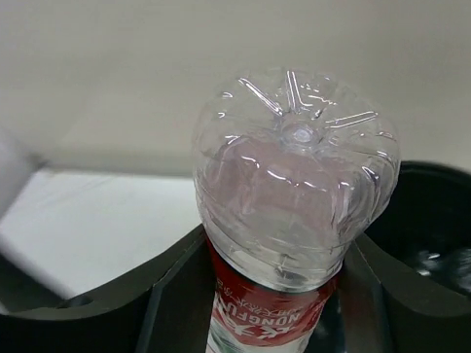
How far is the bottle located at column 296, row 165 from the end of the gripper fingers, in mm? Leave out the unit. 47
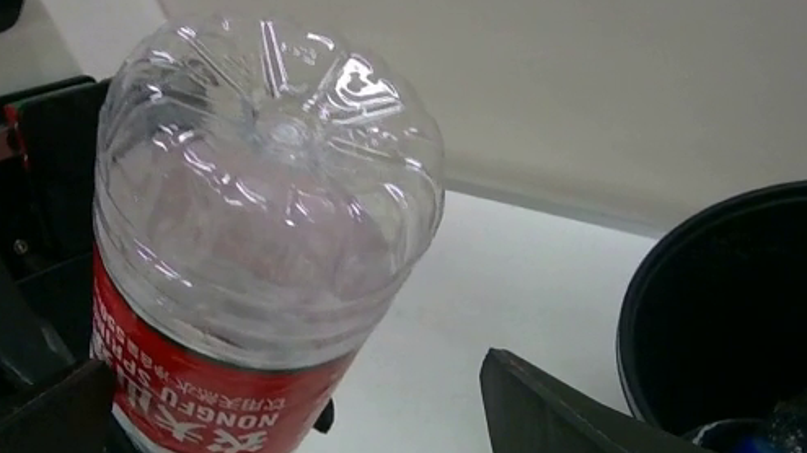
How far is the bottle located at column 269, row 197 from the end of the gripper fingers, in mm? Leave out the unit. 58
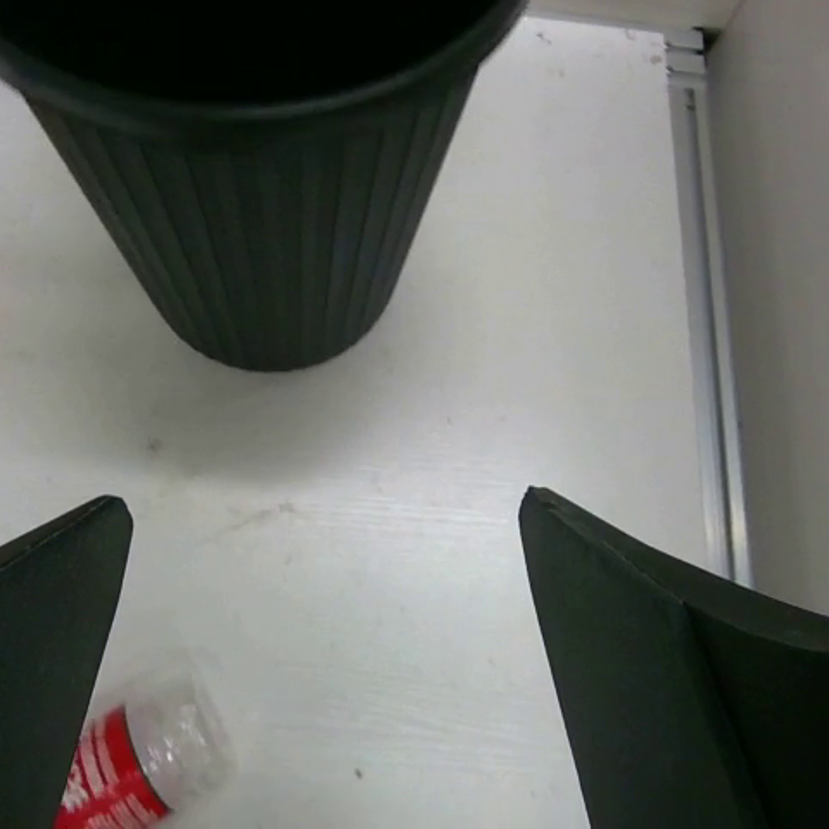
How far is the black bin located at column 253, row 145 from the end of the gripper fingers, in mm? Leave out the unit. 135
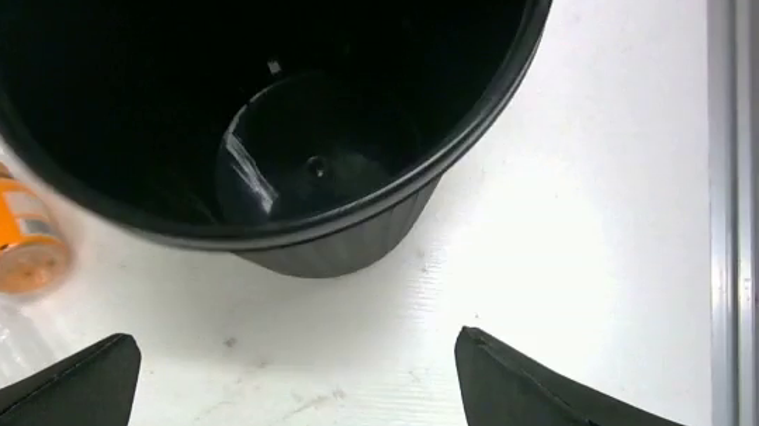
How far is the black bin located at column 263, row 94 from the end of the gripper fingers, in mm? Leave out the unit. 376
